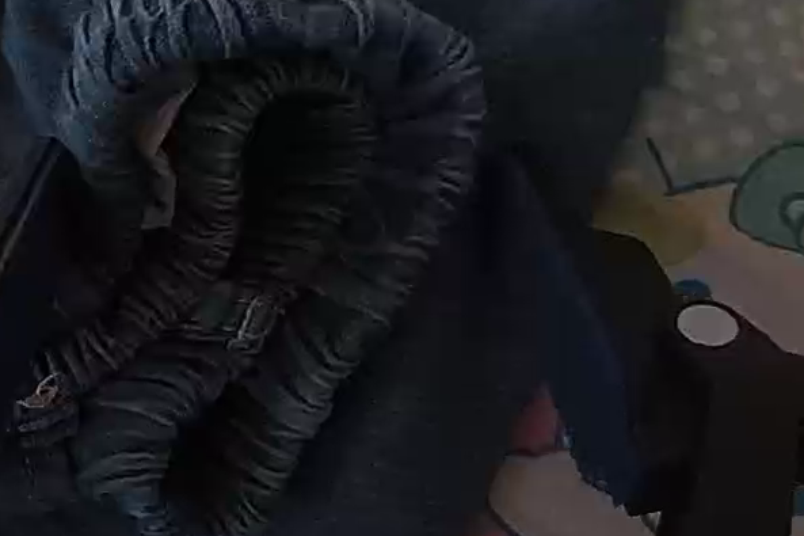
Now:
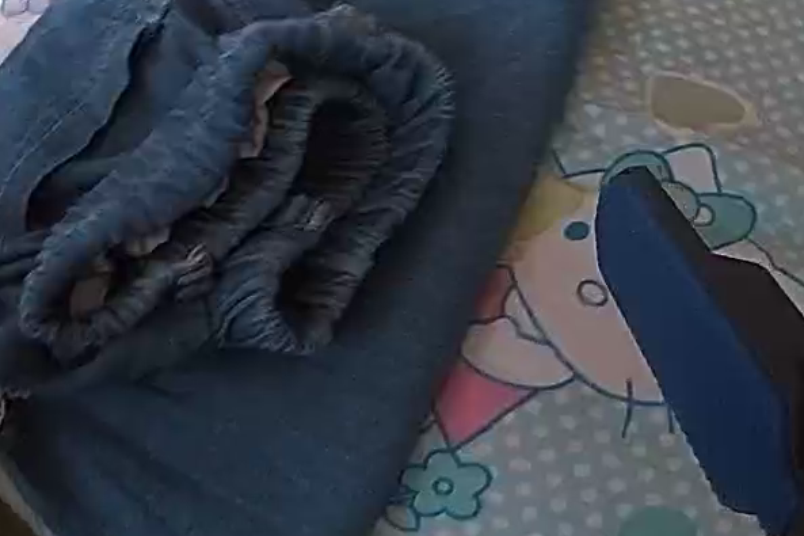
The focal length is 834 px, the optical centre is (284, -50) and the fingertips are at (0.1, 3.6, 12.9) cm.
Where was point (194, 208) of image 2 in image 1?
[54, 325]
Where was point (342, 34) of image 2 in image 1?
[261, 16]
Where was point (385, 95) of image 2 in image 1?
[364, 76]
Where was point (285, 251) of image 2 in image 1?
[189, 397]
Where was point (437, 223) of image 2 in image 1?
[458, 292]
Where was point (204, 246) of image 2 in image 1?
[64, 372]
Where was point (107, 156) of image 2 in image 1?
out of view
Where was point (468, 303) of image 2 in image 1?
[506, 418]
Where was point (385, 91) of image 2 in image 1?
[362, 72]
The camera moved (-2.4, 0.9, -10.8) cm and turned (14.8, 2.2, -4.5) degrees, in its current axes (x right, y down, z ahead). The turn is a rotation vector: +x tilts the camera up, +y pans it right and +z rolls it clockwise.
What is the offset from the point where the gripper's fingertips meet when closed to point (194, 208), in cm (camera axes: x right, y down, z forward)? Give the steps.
Same point in image 1: (54, 325)
Lens distortion: large, but it has little effect on this depth
With the camera's turn undone = (54, 325) rotated by (-14.8, -2.2, 4.5) degrees = (-68, 607)
Shift in y = 607 - 208 = 399 px
Pixels from centre = 607 - (-50) = 657 px
Depth = (focal length · move down - pixels from centre · move ahead) / shift = (834 · 0.9 - 657 · (-10.8)) / 399 = (750.6 - (-7095.6)) / 399 = 7846.2 / 399 = 19.7 cm
Right of the camera ≈ -2.2 cm
Down from the camera ≈ 6.3 cm
From the fingertips = (right, down, depth) - fingertips = (-2.2, 6.3, 19.7) - (0.1, 3.6, 12.9) = (-2.3, 2.7, 6.8) cm
Would the fingertips close on that exact spot? no
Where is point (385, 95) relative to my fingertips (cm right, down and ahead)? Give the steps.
Same point in image 1: (364, 76)
Lens distortion: small
With the camera's turn undone = (364, 76) rotated by (-14.8, -2.2, 4.5) degrees = (317, 315)
Shift in y = 315 - 95 = 220 px
Pixels from centre = 315 - (-50) = 365 px
Depth = (focal length · move down - pixels from centre · move ahead) / shift = (834 · 0.9 - 365 · (-10.8)) / 220 = (750.6 - (-3942)) / 220 = 4692.6 / 220 = 21.3 cm
Right of the camera = (x - centre x) · depth / focal length = (385 - 284) · 21.3 / 834 = 2.6 cm
Down from the camera = (y - centre y) · depth / focal length = (95 - (-50)) · 21.3 / 834 = 3.7 cm
From the fingertips = (right, down, depth) - fingertips = (2.6, 3.7, 21.3) - (0.1, 3.6, 12.9) = (2.5, 0.1, 8.4) cm
Would the fingertips close on that exact spot? no
